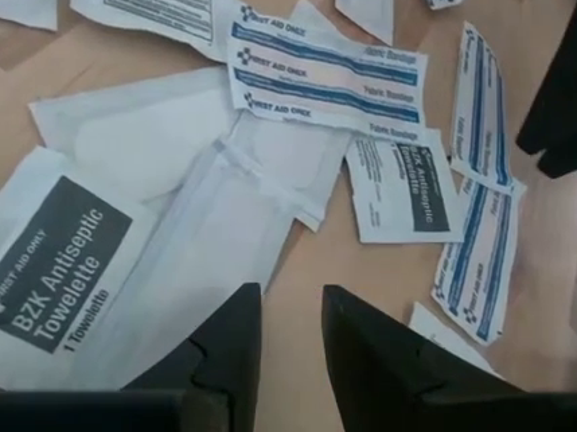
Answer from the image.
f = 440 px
**Question:** In the camera image, is the folded white packet at (222, 218) up or down from the strip at (328, 72)?
**Answer:** Down

**Question:** On the image's horizontal axis, does the folded white packet at (222, 218) fall left or right of the strip at (328, 72)?
**Answer:** Left

